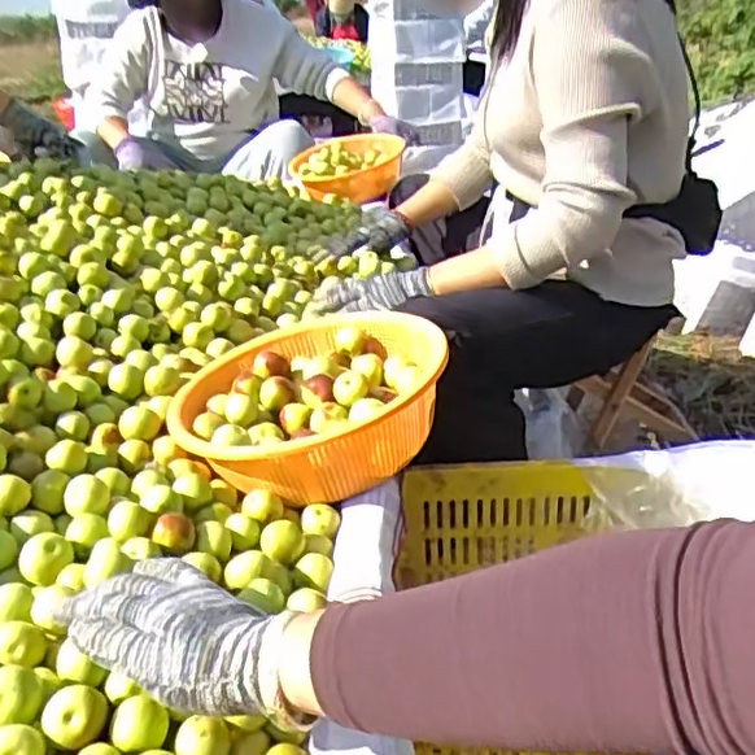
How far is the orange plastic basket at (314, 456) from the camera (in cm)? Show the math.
Edges: (170, 434), (448, 342)
Physical size ≈ 29.0 cm
Size in the image = √((448 − 170)² + (434 − 342)²) = 293 px
Focal length ≈ 760 px
Distance from the camera = focal length × physical size / size in the image = 760 × 29.0 / 293 = 75.2 cm
